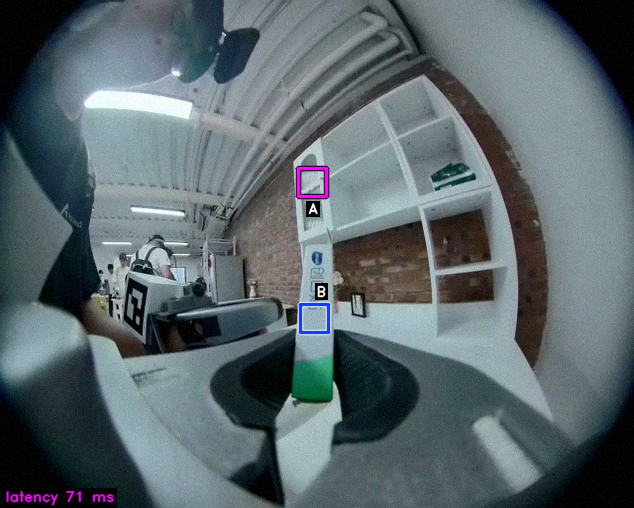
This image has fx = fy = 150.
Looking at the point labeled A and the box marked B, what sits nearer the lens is the box marked B.
